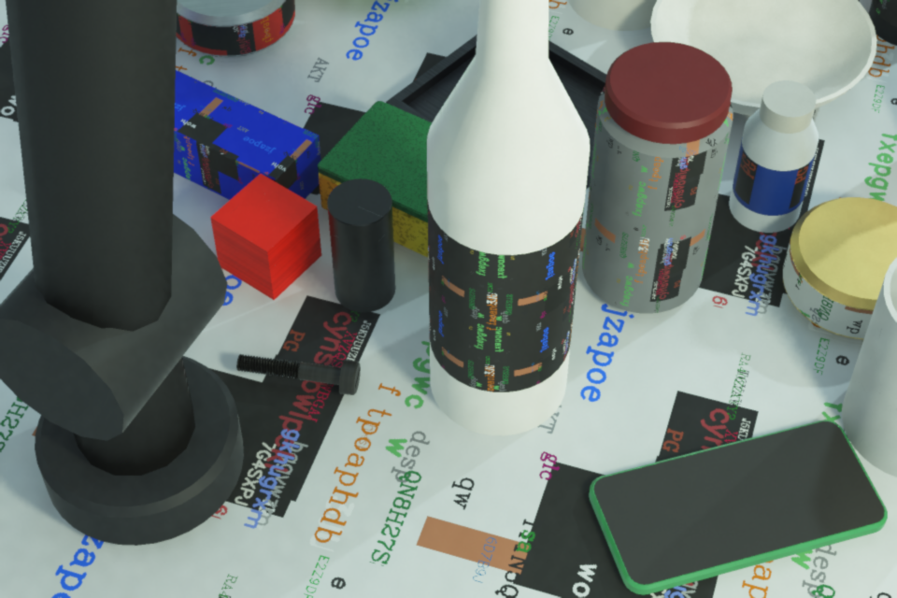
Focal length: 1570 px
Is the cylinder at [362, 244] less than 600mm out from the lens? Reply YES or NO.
NO.
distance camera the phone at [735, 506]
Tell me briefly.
817mm, roughly.
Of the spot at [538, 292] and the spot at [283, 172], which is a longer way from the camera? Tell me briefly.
That's the spot at [283, 172].
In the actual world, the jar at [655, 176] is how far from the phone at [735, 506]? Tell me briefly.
The distance is about 177mm.
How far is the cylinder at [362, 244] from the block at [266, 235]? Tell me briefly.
My estimate is 61mm.
